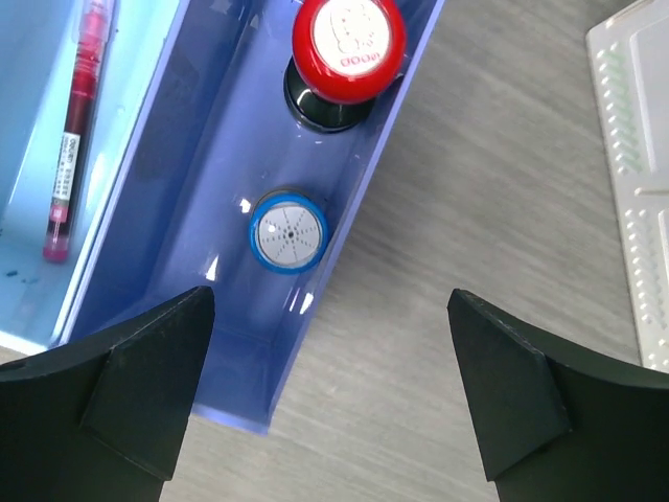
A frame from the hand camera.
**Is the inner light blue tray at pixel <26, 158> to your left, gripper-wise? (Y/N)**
Y

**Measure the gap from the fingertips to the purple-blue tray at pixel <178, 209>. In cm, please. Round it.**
9 centimetres

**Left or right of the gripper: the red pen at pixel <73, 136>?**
left

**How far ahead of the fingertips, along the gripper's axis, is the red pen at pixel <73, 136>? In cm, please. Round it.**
8 centimetres

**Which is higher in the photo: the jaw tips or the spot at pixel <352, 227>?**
the spot at pixel <352, 227>

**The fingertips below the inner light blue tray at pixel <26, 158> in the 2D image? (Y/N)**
Y

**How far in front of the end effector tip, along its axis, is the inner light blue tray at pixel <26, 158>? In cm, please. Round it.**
7 centimetres

